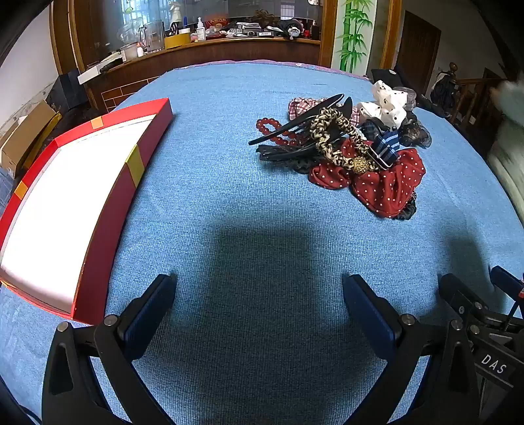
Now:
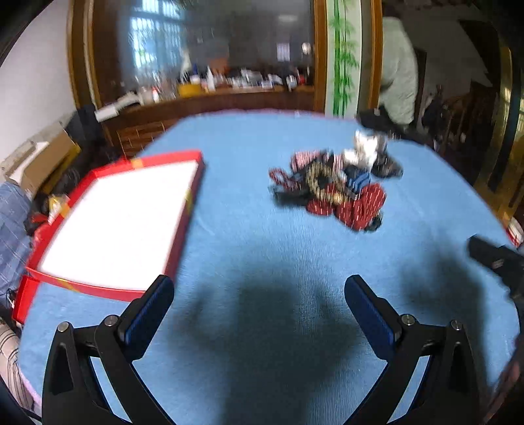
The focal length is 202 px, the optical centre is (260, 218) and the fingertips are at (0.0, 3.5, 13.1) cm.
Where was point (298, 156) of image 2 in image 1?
[298, 100]
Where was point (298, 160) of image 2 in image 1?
[298, 103]
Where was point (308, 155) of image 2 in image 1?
[313, 99]
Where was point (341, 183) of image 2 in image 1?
[362, 142]
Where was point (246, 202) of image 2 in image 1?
[219, 164]
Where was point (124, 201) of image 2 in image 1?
[74, 172]
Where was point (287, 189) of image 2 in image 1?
[281, 145]
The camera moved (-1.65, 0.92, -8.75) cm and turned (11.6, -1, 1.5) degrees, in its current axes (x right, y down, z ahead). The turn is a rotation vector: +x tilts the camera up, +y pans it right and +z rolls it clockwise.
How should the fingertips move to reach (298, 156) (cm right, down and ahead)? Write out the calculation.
Same point in image 1: (298, 100)
Lens distortion: too large to triangulate
Depth ≈ 31.0 cm
Right of the camera ≈ 6.2 cm
Down from the camera ≈ -10.1 cm
From the fingertips = (right, down, depth) - fingertips = (6.2, -10.1, 31.0) - (0.0, 3.5, 13.1) = (6.2, -13.6, 17.9) cm
Between the fingers? no
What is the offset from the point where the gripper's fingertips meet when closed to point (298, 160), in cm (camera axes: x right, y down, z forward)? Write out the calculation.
Same point in image 1: (298, 103)
Lens distortion: too large to triangulate
Depth ≈ 30.5 cm
Right of the camera ≈ 6.0 cm
Down from the camera ≈ -9.3 cm
From the fingertips = (right, down, depth) - fingertips = (6.0, -9.3, 30.5) - (0.0, 3.5, 13.1) = (6.0, -12.8, 17.4) cm
Between the fingers? no
